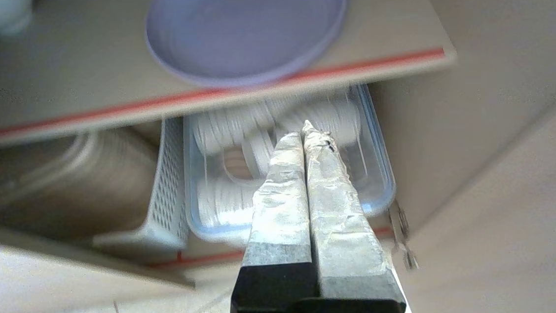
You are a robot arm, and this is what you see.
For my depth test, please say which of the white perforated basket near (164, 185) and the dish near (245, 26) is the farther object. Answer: The white perforated basket.
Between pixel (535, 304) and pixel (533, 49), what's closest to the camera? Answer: Pixel (533, 49).
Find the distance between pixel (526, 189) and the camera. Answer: Approx. 0.221 m.
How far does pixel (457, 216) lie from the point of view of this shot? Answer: Approx. 0.330 m.
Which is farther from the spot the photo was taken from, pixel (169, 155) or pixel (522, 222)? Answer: Pixel (169, 155).
